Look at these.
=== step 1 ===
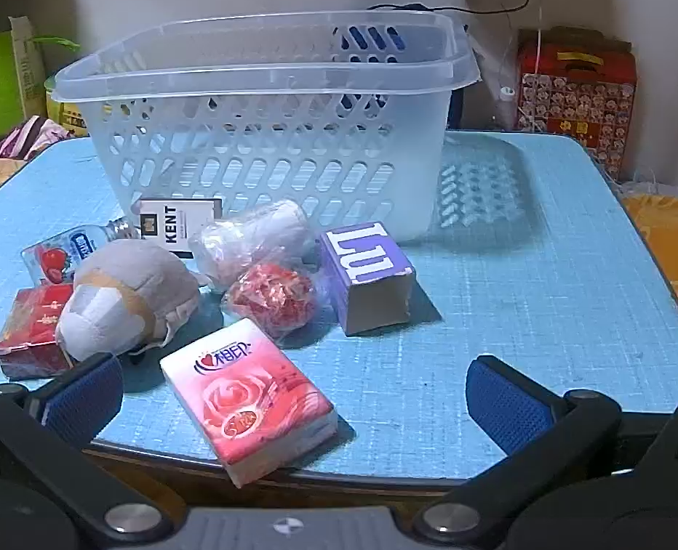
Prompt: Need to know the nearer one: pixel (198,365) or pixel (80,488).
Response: Pixel (80,488)

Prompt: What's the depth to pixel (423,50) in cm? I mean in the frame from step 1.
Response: 42.1 centimeters

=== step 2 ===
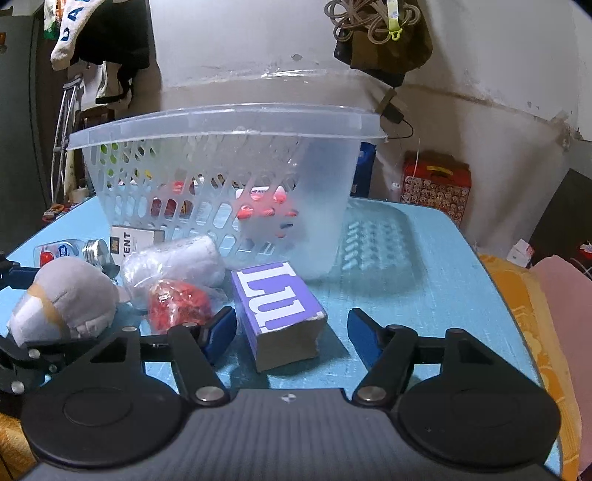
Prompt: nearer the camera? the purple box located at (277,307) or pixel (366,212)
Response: The purple box located at (277,307)

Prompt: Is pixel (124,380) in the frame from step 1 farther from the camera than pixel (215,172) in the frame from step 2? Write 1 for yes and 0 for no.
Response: 1

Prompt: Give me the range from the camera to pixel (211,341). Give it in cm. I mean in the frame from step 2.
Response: 9.9 centimeters

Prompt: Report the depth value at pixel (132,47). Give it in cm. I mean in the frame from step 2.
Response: 75.6 centimeters

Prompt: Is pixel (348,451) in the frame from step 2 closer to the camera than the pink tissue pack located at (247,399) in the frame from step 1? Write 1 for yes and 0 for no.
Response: 1

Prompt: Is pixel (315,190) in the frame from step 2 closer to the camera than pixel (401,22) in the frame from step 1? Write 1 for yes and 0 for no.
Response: 1

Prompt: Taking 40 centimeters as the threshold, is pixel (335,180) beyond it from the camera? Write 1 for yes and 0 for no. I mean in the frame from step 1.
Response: 0

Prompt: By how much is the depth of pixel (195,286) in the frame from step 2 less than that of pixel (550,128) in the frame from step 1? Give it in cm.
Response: 90.3 centimeters

